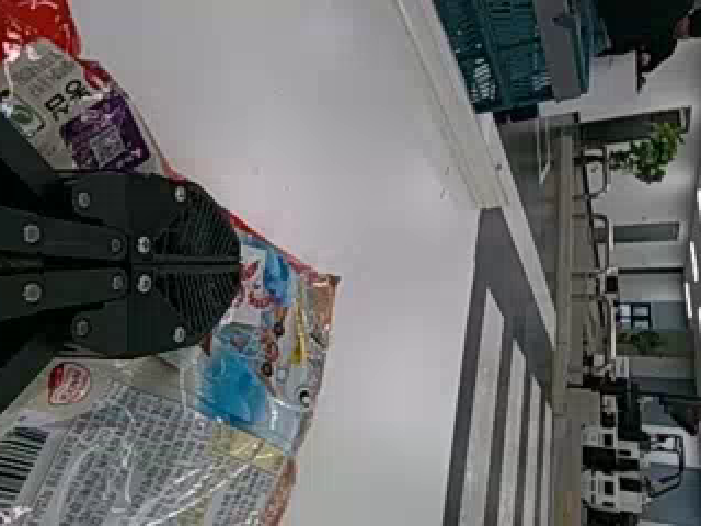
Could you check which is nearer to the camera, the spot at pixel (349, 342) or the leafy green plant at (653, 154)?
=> The spot at pixel (349, 342)
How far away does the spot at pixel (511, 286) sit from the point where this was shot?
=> About 13.5 ft
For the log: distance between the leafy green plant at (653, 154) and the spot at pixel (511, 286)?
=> About 17.4 ft
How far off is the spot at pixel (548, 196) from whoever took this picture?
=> About 21.0 ft
